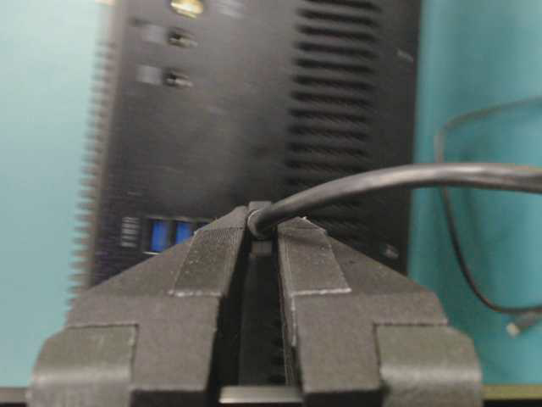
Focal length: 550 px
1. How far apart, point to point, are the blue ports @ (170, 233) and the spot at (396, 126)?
9.8 centimetres
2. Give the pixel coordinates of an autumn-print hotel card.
no autumn-print hotel card visible
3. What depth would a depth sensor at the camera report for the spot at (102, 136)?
20.4 centimetres
